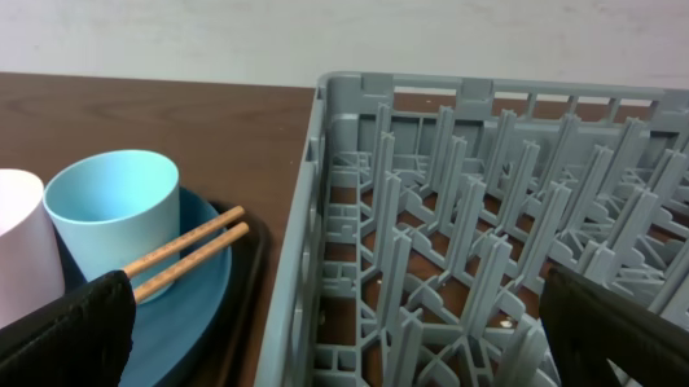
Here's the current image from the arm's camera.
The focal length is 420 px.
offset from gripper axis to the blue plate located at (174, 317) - Left 10 cm, down 14 cm
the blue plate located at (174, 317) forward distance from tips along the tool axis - 13 cm
